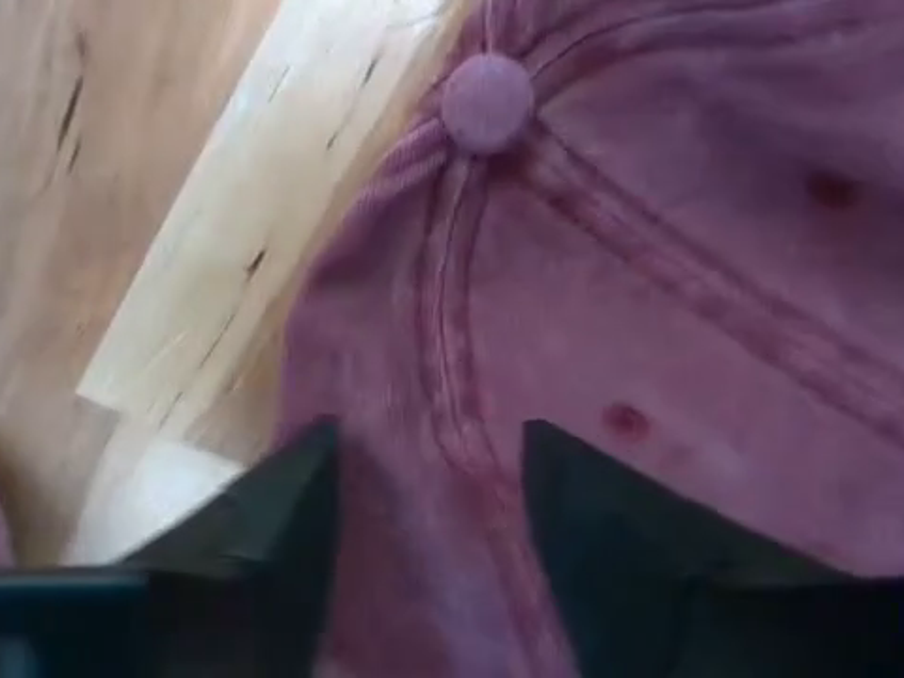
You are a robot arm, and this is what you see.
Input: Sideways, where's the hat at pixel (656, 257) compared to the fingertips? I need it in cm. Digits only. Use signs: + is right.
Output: +4.4
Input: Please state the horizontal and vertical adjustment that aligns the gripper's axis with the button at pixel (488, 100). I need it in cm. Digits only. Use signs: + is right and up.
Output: (+0.8, +5.9)
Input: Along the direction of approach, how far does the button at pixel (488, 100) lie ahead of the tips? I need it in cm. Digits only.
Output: 2.3
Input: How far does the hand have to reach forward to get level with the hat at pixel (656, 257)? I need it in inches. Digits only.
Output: 1.0
